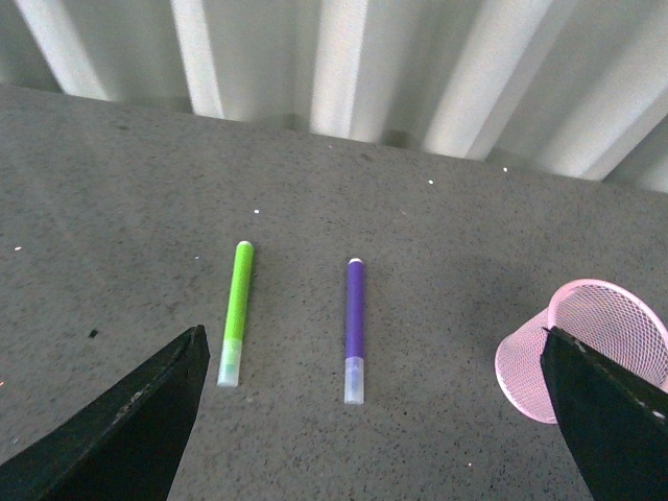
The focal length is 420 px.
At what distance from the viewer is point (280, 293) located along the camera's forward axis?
1.242 feet

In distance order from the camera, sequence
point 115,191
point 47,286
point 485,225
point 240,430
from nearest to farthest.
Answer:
point 240,430, point 47,286, point 115,191, point 485,225

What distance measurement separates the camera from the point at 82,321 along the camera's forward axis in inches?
13.40

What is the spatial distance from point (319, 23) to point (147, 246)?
274mm

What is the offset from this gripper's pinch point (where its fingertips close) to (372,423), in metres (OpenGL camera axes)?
(0.021, -0.109, -0.223)

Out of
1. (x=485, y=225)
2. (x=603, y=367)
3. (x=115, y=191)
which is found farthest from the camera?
(x=485, y=225)

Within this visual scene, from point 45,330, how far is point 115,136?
23.4 centimetres

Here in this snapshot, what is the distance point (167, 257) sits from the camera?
384 millimetres

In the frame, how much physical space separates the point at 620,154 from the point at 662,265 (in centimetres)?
13.9

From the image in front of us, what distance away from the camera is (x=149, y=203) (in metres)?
0.42

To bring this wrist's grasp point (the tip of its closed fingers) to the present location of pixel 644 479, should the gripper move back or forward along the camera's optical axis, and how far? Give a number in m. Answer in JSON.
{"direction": "back", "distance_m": 0.030}

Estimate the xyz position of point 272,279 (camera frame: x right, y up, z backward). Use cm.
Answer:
(-5.6, -2.1, -38.6)

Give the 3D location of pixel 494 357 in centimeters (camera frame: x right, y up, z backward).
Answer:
(14.3, -9.0, -37.0)

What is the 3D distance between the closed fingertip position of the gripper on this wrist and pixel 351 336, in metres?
0.26

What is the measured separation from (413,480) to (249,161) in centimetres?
35.1

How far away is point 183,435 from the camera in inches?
3.43

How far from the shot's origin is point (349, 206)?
0.45 m

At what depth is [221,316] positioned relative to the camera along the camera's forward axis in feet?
1.18

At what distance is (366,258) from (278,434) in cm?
18.2

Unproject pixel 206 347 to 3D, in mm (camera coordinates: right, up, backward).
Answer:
(-31, -22, -101)

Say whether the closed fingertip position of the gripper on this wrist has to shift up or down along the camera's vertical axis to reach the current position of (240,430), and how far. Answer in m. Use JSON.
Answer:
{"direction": "down", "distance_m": 0.108}

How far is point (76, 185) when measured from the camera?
1.371 feet

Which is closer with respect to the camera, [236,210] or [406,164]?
[236,210]

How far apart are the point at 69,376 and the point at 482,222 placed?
41.5 cm

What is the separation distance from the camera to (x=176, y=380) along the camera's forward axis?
0.08 m

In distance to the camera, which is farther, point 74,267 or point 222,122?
point 222,122
